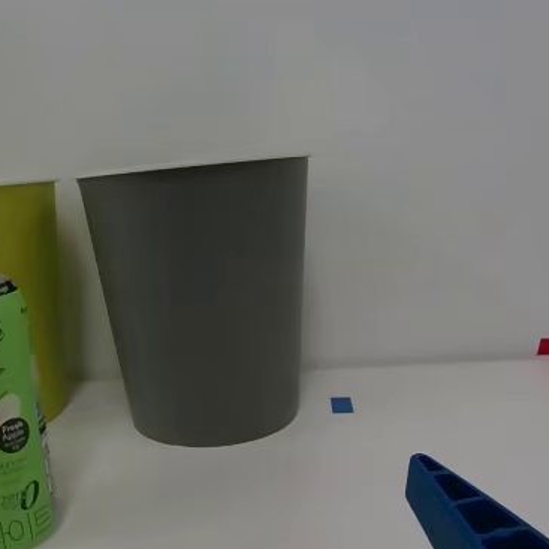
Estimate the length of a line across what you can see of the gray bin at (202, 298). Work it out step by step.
True span ≈ 16.1 cm
Edges: (110, 315), (300, 297)
Span in pixels = sqrt((300 - 110)^2 + (315 - 297)^2) = 191 px
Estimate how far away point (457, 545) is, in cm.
12.1
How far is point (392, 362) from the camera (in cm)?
65.0
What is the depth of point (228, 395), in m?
0.477
